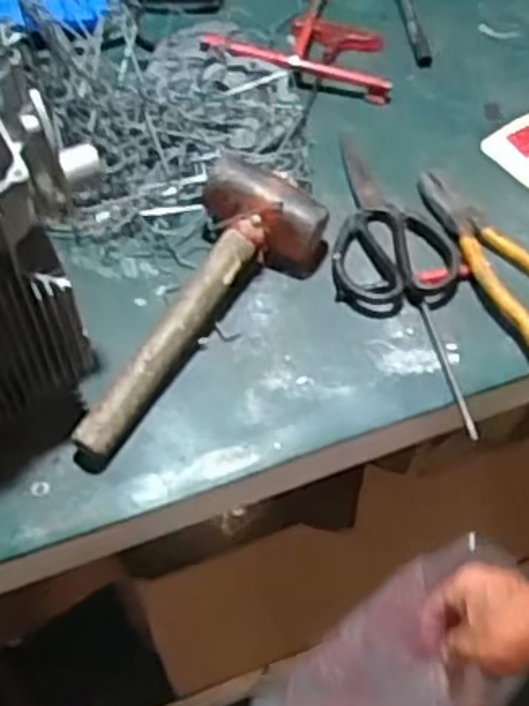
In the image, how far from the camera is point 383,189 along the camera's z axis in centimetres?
81.5

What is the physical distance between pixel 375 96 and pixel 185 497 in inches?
17.83

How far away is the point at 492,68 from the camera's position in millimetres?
916

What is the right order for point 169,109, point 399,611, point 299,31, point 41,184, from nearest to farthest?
point 41,184 < point 399,611 < point 169,109 < point 299,31

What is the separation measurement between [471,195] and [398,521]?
497mm

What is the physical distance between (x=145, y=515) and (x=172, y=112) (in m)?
0.38

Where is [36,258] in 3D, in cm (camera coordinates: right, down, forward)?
(-14.5, -5.8, 60.5)

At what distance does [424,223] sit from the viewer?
794 millimetres

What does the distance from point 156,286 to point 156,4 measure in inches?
13.78

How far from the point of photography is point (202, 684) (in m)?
1.13

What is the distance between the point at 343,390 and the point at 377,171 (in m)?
0.23

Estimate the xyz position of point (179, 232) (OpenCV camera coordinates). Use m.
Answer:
(-0.071, -0.097, 0.790)

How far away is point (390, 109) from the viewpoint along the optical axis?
886mm

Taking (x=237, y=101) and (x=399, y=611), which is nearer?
(x=399, y=611)

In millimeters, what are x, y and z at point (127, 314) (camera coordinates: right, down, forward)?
(-110, -29, 754)

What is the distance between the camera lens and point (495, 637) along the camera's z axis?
57.0 cm

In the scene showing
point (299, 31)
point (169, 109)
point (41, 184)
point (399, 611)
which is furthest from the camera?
point (299, 31)

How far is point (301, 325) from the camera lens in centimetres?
73.7

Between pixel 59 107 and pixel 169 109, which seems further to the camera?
pixel 169 109

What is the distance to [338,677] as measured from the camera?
0.72 m

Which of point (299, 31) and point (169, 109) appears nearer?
point (169, 109)

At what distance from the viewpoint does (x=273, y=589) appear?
1.12 m

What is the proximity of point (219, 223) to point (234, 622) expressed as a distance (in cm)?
57.0
